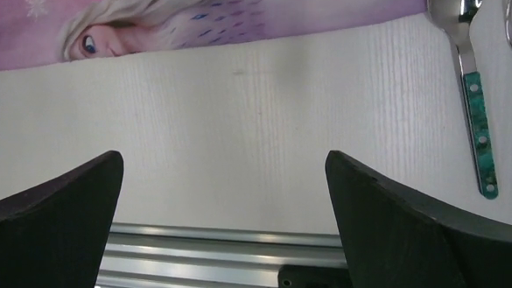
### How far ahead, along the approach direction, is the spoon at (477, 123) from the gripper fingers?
3.7 inches

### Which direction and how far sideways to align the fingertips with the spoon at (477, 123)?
right: 8.3 inches

